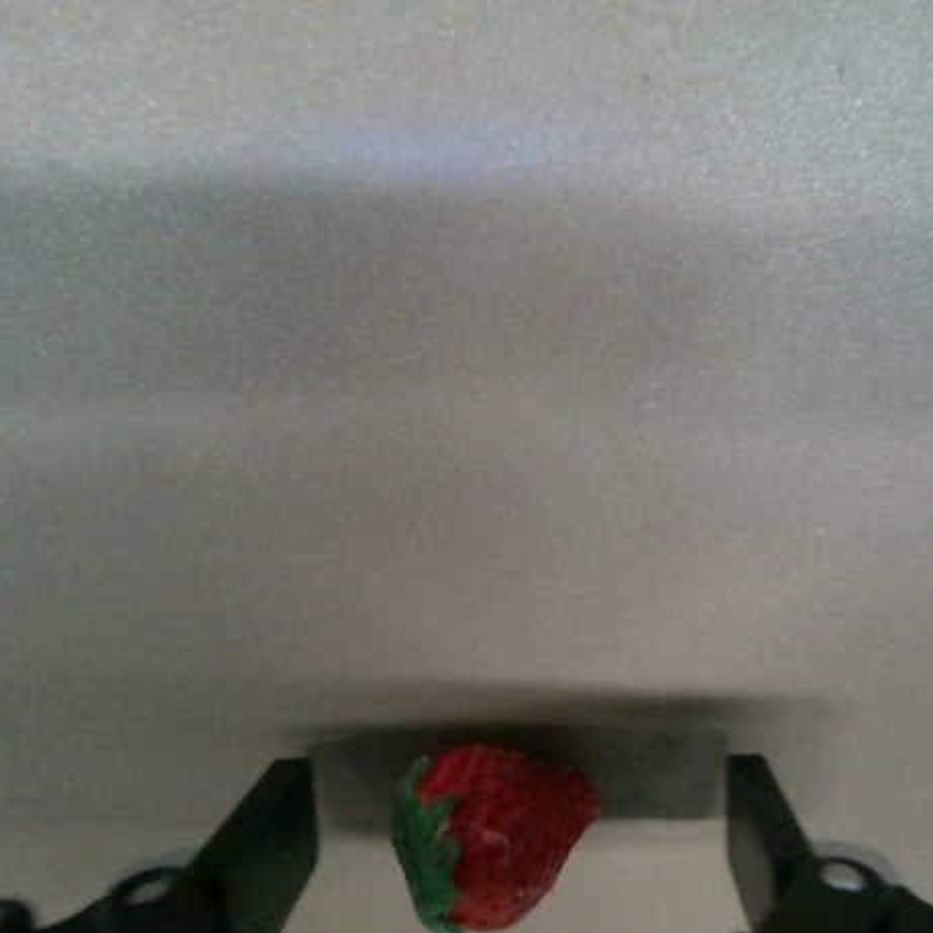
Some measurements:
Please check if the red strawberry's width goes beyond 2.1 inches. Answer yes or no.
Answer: no
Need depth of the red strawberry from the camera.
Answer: 5.2 inches
